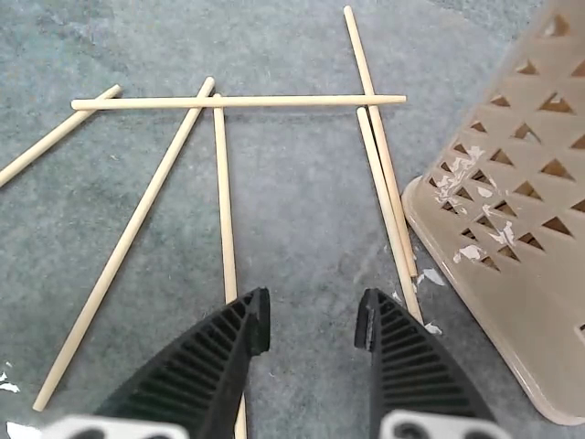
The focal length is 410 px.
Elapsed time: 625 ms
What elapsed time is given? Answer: The elapsed time given is 625 ms.
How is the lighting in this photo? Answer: Bright and fairly even.
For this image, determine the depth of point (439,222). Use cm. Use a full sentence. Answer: The depth of point (439,222) is 21.4 cm.
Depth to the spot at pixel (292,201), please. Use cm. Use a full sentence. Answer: In this image, the depth of the spot at pixel (292,201) is roughly 22.8 cm.
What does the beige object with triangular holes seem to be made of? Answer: It seems to be made of plastic.
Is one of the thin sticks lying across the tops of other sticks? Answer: Yes, one stick lies across several others.
